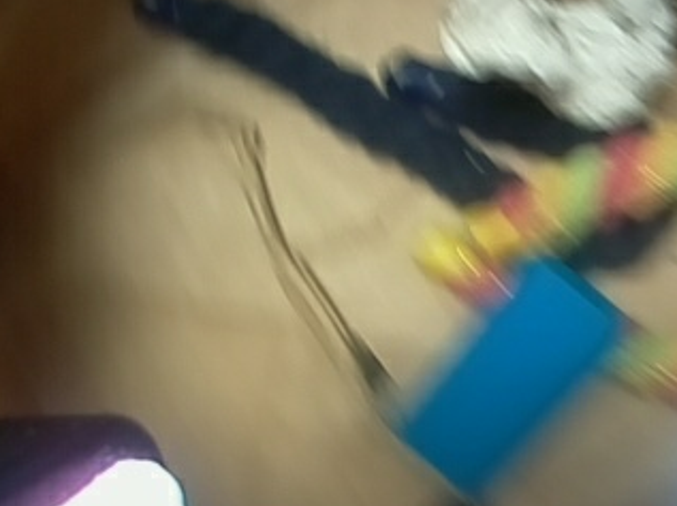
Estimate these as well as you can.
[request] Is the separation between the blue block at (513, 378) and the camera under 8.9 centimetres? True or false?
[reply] False
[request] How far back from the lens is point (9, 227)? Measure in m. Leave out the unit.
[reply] 0.214
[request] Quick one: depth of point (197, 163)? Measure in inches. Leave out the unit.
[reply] 8.3
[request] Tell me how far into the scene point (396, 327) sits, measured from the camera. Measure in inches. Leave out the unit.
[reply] 7.8
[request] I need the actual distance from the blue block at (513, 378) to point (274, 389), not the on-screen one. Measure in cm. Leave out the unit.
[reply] 6.9
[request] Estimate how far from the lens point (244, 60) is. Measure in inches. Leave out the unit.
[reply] 8.1
